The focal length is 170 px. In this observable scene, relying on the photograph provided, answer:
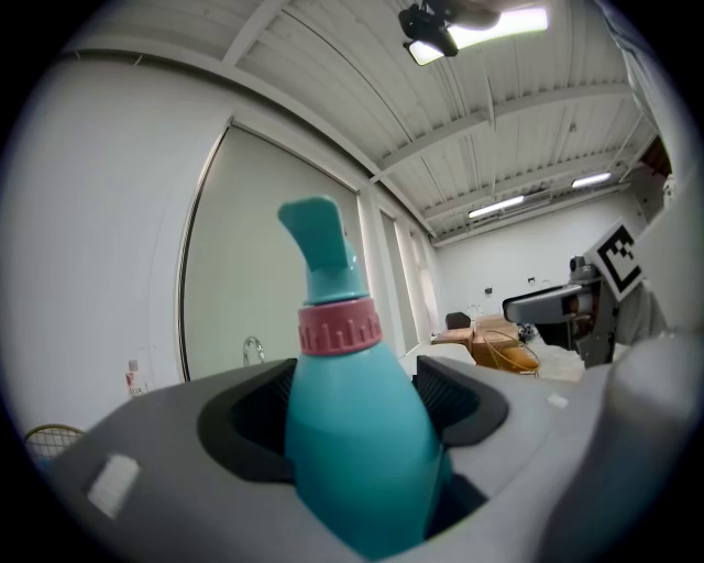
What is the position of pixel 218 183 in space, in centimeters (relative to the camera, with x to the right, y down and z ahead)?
(-79.4, -57.7, 73.0)

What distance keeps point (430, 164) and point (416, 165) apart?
214 millimetres

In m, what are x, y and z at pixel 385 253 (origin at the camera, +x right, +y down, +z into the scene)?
(0.350, -0.304, 1.787)

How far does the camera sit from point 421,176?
85.01 inches

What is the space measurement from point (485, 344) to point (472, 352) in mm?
200

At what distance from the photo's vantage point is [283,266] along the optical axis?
0.987 m

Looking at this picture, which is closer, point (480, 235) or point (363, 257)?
point (363, 257)

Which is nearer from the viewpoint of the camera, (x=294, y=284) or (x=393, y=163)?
(x=294, y=284)

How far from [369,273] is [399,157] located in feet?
4.669

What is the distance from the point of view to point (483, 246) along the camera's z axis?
11.519ft

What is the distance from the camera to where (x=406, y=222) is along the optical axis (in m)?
2.688

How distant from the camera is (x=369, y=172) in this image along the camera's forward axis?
1.940 metres

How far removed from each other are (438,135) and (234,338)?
8.178 ft

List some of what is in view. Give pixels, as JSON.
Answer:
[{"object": "spray bottle", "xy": [349, 429]}]

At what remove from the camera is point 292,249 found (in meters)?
1.066

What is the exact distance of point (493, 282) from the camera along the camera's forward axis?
333.1 cm

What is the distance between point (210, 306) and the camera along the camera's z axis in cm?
62.5

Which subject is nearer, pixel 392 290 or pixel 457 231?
pixel 392 290
